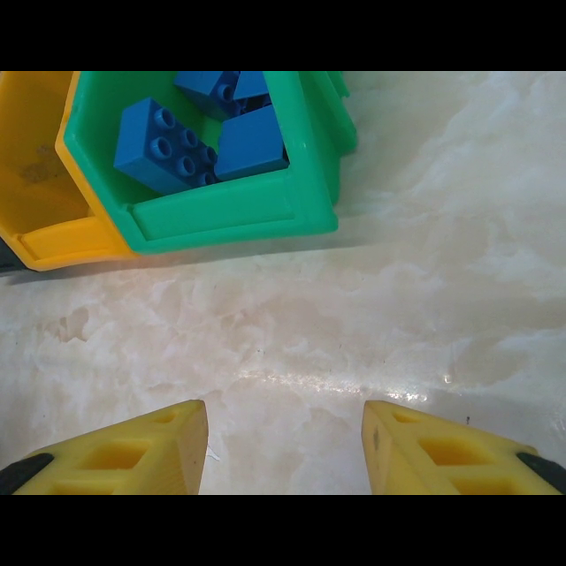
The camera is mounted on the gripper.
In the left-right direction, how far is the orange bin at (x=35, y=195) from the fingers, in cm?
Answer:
left 18
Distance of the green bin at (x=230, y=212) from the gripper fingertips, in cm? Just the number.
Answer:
10
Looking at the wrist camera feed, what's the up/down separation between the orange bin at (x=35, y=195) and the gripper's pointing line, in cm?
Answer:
up 2
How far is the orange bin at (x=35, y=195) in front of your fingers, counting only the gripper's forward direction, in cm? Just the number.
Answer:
19
